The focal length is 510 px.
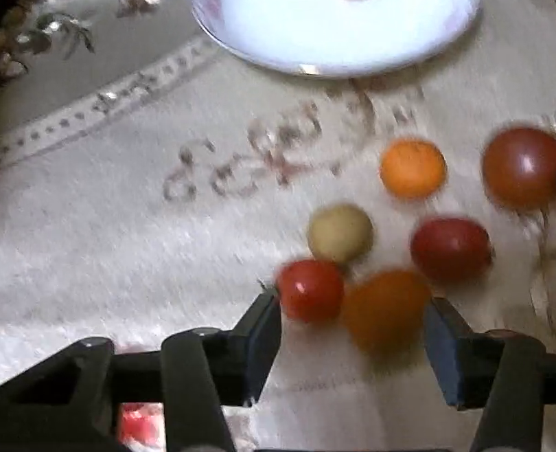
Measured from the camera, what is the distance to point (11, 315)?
22.5cm

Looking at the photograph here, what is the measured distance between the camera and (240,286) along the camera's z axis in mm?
226

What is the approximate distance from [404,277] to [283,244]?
0.208ft

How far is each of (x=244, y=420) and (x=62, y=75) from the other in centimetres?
24.8

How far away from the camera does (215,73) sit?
0.296m

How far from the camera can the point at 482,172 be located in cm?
22.0

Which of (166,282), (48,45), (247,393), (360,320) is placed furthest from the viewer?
(48,45)

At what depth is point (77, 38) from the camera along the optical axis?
0.329 metres

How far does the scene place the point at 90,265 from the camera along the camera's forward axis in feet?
0.778

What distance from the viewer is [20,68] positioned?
320 millimetres

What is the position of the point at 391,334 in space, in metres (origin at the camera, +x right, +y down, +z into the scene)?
(0.042, 0.041, 0.186)

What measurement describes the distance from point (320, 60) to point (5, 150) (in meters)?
0.199

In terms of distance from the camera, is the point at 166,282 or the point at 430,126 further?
the point at 430,126

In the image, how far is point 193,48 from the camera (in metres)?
0.309

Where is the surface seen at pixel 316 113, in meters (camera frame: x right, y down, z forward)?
(0.020, -0.061, 0.273)

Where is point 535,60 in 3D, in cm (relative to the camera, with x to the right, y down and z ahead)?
(15.7, -10.1, 27.5)

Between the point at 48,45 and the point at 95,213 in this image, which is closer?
the point at 95,213

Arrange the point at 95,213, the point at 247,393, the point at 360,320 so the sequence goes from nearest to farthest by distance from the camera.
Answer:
1. the point at 247,393
2. the point at 360,320
3. the point at 95,213

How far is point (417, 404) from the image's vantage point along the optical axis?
19.1cm

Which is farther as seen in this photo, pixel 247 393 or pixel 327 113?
pixel 327 113

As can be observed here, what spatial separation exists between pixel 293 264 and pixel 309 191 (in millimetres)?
56

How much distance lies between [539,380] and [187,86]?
0.260 m

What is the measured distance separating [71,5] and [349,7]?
0.213m
